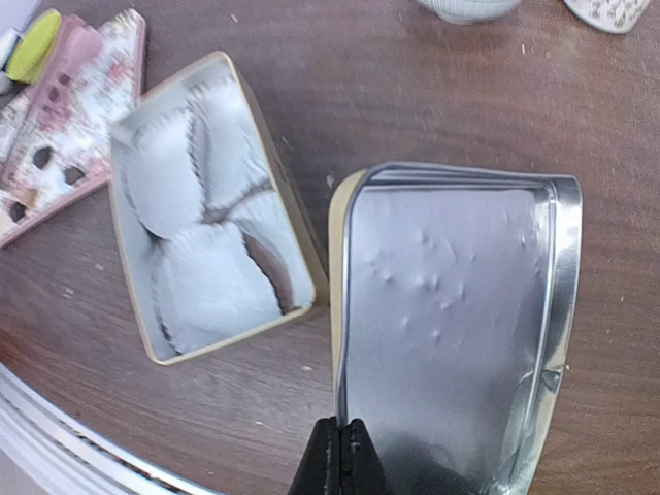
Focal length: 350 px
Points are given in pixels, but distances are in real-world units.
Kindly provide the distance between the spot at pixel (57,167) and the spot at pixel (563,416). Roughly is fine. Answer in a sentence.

distance from the spot at pixel (57,167) to the spot at pixel (563,416) is roughly 508 mm

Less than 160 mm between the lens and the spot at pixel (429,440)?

yep

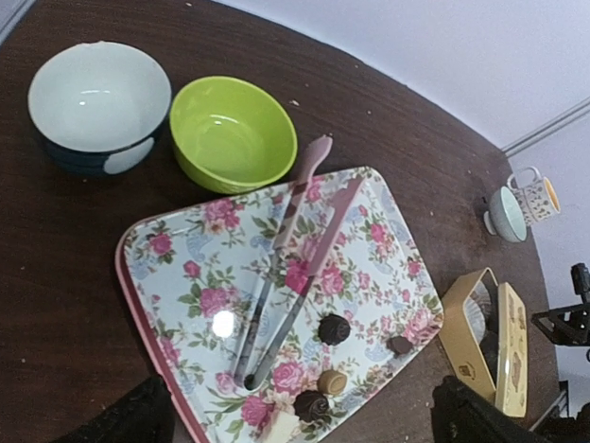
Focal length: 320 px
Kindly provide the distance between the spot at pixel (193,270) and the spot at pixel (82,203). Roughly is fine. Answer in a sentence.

distance from the spot at pixel (193,270) to the spot at pixel (82,203) is roughly 105 mm

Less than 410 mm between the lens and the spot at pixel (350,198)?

yep

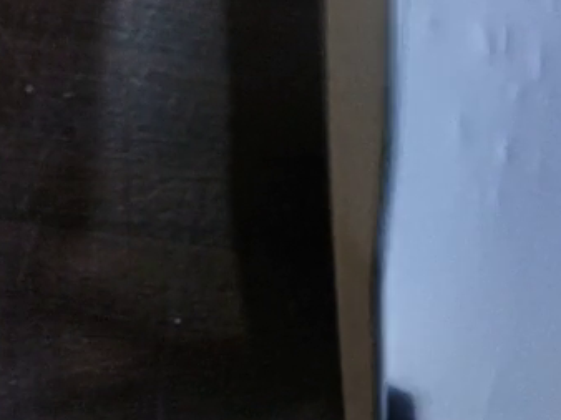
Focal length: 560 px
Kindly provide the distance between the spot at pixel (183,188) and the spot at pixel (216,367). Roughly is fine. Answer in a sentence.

distance from the spot at pixel (183,188) to the spot at pixel (216,367) is roughly 34 mm

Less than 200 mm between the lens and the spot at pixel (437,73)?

yep

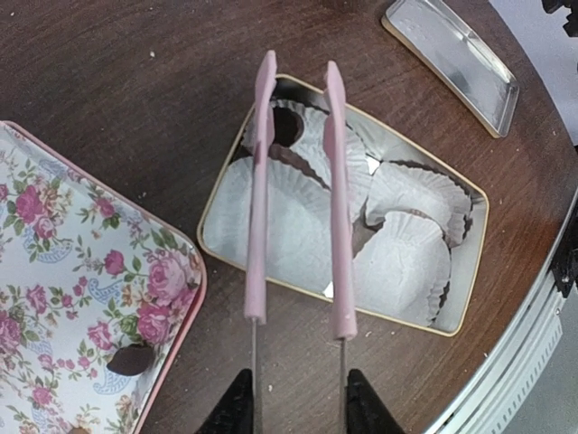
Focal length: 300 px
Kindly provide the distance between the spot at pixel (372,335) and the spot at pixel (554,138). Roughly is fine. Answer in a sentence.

distance from the spot at pixel (372,335) to the spot at pixel (554,138) is roughly 430 mm

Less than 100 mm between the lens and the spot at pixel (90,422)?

nope

